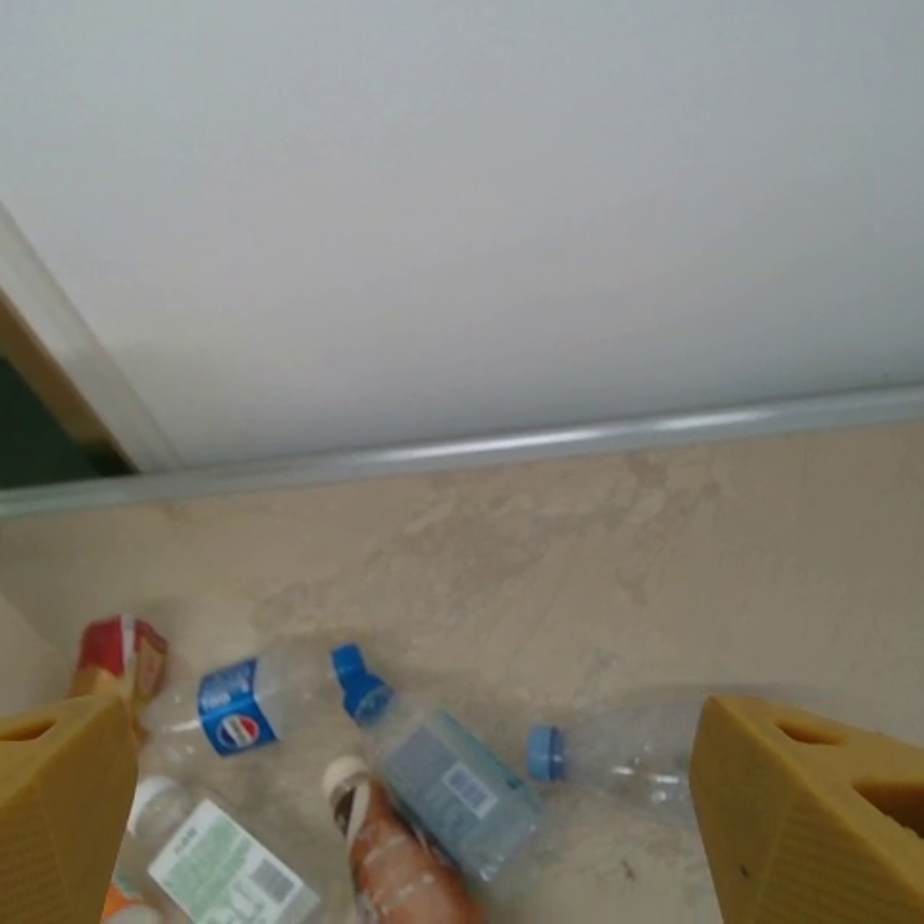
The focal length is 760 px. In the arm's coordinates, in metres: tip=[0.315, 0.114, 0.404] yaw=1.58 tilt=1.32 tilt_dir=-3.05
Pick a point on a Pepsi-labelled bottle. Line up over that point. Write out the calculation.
Pepsi-labelled bottle: at (258, 703)
Going straight down, the gripper lands: below the image
Error right in the image ≈ -0.212 m
Error up in the image ≈ 0.219 m
Image right, in the arm's axes = (cos(yaw), sin(yaw)) = (cos(1.58), sin(1.58)) = (-0.009, 1.000)
Image up, in the arm's axes = (-sin(yaw), cos(yaw)) = (-1.000, -0.009)
Move = error right × image right + error up × image up = -0.212 × (-0.009, 1.000) + 0.219 × (-1.000, -0.009) = (-0.217, -0.214) m
New position = tip + move = (0.315, 0.114) + (-0.217, -0.214) = (0.098, -0.100) m
Length of the move = √((-0.217)² + (-0.214)²) = 0.305 m
Lined up before moving (within 0.02 m)? 0.305 ≥ 0.02, so no
